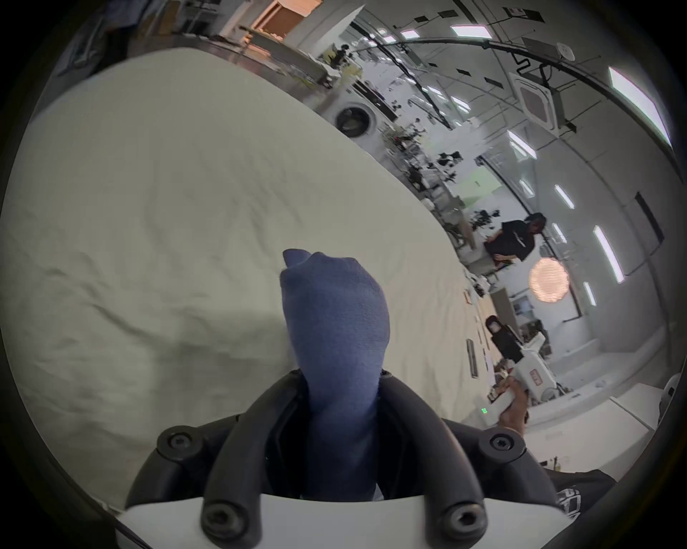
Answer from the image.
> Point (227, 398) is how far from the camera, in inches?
about 6.1 inches
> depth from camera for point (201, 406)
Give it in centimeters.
about 13.4 centimeters
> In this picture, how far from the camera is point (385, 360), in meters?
about 0.338 meters
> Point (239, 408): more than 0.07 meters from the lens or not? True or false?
true
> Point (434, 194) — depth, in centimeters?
about 617.8 centimeters
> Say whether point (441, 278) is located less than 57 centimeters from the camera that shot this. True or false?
false
